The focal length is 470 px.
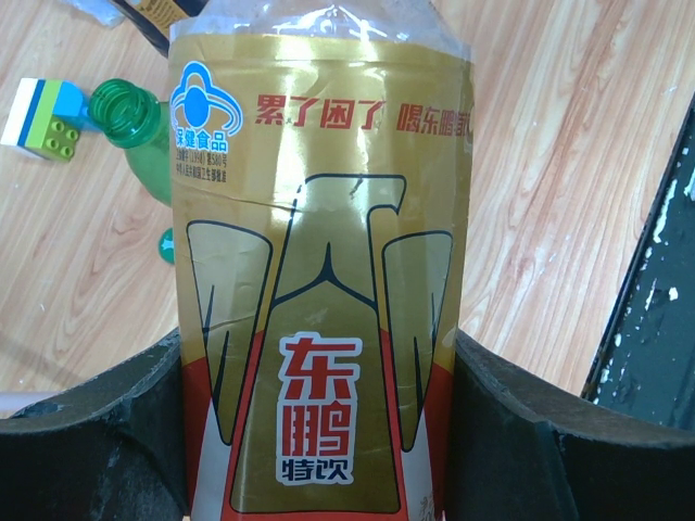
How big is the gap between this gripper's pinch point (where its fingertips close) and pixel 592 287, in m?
0.224

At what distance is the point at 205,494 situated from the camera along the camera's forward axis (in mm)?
93

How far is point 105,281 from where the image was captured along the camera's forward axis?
0.384m

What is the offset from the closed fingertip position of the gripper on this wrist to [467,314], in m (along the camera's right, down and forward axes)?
(0.087, 0.017, 0.166)

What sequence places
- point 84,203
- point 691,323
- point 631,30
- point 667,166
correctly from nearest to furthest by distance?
point 691,323 → point 667,166 → point 631,30 → point 84,203

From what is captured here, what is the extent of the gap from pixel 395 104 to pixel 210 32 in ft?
0.108

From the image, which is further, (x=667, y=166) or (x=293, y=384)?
(x=667, y=166)

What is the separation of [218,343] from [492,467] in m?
0.056

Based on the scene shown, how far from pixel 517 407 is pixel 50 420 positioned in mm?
72

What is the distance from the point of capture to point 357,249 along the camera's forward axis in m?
0.082

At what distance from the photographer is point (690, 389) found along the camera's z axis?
27.9cm

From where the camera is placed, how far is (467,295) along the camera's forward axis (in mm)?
318

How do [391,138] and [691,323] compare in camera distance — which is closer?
[391,138]

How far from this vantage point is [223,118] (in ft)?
0.255

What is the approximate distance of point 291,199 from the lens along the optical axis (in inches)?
3.10

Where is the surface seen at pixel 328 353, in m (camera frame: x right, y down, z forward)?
(-0.004, 0.017, 0.084)

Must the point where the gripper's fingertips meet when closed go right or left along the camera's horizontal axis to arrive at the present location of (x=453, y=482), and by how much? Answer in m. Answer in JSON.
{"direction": "right", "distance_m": 0.033}

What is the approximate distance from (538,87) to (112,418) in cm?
34.9

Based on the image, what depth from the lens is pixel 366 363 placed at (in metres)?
0.086

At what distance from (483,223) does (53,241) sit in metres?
0.363

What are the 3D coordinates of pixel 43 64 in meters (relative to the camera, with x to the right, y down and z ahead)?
(-0.301, -0.195, 0.451)

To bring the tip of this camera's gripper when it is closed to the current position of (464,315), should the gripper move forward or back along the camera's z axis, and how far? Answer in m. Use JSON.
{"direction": "forward", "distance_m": 0.167}

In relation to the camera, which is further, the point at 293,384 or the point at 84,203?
the point at 84,203

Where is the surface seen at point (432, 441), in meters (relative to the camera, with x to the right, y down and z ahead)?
(0.018, 0.038, 0.098)

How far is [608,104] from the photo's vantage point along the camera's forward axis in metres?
0.323

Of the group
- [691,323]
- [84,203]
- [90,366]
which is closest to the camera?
[691,323]

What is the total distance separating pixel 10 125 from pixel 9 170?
5.3 cm
